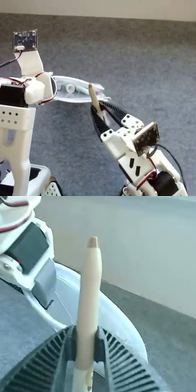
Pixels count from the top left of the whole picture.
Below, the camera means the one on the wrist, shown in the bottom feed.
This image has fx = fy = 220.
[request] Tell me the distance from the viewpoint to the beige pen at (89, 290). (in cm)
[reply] It's about 12.0 cm away.
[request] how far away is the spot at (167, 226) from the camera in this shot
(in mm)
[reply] 483 mm, roughly.
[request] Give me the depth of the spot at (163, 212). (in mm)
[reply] Estimated at 476 mm.
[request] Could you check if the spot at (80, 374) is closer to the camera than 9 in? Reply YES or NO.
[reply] YES
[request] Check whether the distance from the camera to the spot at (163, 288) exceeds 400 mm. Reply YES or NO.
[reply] YES
